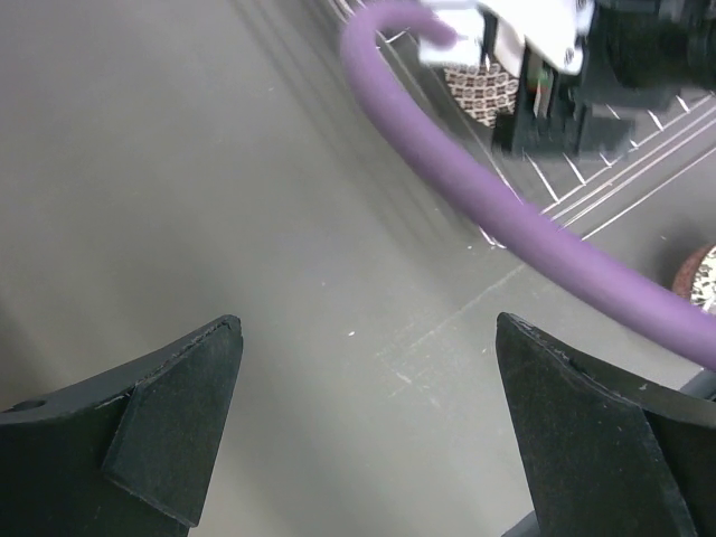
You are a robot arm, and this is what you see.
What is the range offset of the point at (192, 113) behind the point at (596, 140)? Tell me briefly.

About 14.6 cm further away.

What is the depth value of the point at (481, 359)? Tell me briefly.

Maybe 39.0 cm.

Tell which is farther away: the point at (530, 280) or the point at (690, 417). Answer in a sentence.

The point at (530, 280) is further.

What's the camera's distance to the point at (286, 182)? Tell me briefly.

Roughly 38.1 cm from the viewpoint.

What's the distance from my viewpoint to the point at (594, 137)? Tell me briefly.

Around 22.7 cm.

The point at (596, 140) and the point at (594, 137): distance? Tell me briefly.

About 0.4 cm, straight-line.

